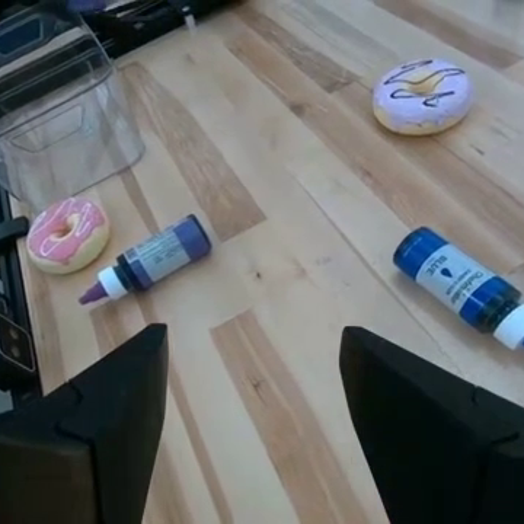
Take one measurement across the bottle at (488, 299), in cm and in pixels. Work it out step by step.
True size ≈ 3.4 cm
Endpoints: (471, 325), (502, 280)
Size in pixels = √((502 − 471)² + (325 − 280)²) = 55 px
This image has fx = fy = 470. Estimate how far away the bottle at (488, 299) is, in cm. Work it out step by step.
Distance from the camera = focal length × true size / size in pixels = 470 × 3.4 / 55 = 29.1 cm
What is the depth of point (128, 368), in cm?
8.1
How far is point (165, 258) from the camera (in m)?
0.39
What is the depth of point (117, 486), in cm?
6.9
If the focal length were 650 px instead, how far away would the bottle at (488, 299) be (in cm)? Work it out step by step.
Distance from the camera = focal length × true size / size in pixels = 650 × 3.4 / 55 = 40.2 cm
